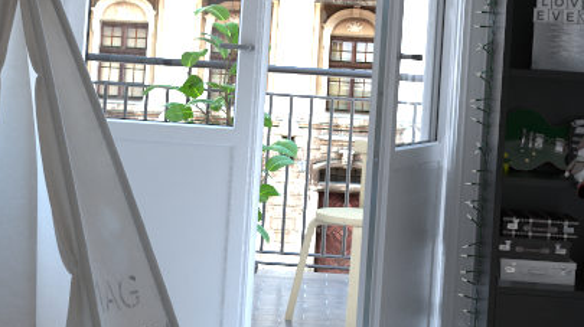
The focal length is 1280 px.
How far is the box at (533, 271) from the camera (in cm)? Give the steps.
Edge pixels: (499, 271), (575, 274)
True span: about 22.1 cm
Span in pixels = sqrt((575 - 499)^2 + (274 - 271)^2) = 76 px
Distance = focal length * true span / span in pixels = 1280 * 22.1 / 76 = 372.2 cm
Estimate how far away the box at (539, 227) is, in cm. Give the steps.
Edge pixels: (500, 224), (577, 227)
True span: about 22.4 cm
Span in pixels = sqrt((577 - 500)^2 + (227 - 224)^2) = 77 px
Distance = focal length * true span / span in pixels = 1280 * 22.4 / 77 = 372.4 cm
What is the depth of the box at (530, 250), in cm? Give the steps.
Edge pixels: (497, 247), (570, 250)
True span: about 21.5 cm
Span in pixels = sqrt((570 - 497)^2 + (250 - 247)^2) = 73 px
Distance = focal length * true span / span in pixels = 1280 * 21.5 / 73 = 377.0 cm
